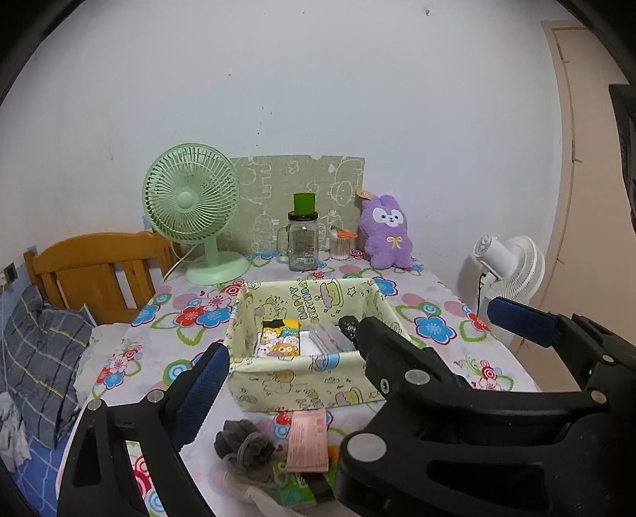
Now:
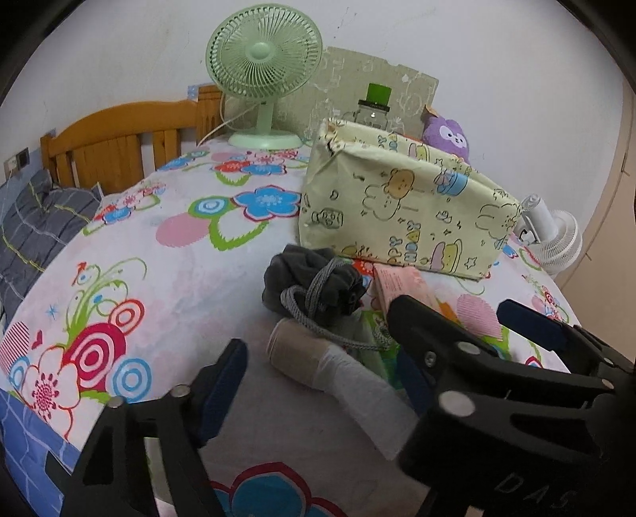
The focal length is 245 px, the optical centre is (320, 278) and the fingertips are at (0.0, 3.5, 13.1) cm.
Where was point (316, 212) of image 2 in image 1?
[238, 397]
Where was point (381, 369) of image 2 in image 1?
[280, 497]
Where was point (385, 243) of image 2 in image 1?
[294, 403]
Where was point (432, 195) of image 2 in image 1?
[313, 373]
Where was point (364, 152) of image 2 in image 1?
[249, 368]
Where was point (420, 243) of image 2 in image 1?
[320, 397]
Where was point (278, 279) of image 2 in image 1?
[221, 450]
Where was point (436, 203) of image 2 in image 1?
[320, 376]
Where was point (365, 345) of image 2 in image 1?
[270, 486]
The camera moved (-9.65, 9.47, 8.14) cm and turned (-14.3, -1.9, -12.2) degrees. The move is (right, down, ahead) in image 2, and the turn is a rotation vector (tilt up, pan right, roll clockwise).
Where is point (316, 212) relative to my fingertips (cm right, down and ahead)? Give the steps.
Same point in image 1: (238, 397)
Lens distortion: too large to triangulate
Depth by eye ~ 17.7 cm
Right of the camera = (x - centre x) * depth / focal length = (316 - 320) * 17.7 / 245 = -0.3 cm
Down from the camera = (y - centre y) * depth / focal length = (212 - 278) * 17.7 / 245 = -4.8 cm
From the fingertips = (right, down, depth) - fingertips = (-0.3, -4.8, 17.7) - (0.0, 3.5, 13.1) = (-0.3, -8.3, 4.6) cm
Between the fingers? no
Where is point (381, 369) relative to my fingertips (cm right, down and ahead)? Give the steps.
Same point in image 1: (280, 497)
Lens distortion: too large to triangulate
Depth by eye ~ 11.3 cm
Right of the camera ~ 3.0 cm
Down from the camera ~ 4.5 cm
From the fingertips = (right, down, depth) - fingertips = (3.0, 4.5, 11.3) - (0.0, 3.5, 13.1) = (3.0, 1.0, -1.8) cm
Between the fingers? maybe
